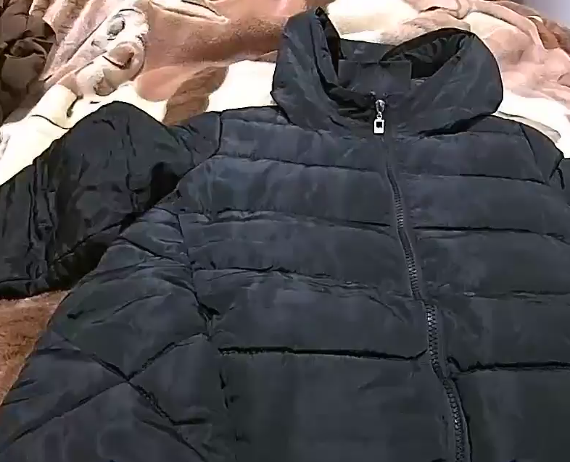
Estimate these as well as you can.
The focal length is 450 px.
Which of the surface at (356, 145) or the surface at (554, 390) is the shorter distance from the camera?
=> surface at (554, 390)
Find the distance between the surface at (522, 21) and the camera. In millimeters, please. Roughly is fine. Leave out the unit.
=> 781
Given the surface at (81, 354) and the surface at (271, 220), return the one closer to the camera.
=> surface at (81, 354)
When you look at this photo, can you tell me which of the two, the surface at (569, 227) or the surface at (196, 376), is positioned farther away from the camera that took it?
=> surface at (569, 227)
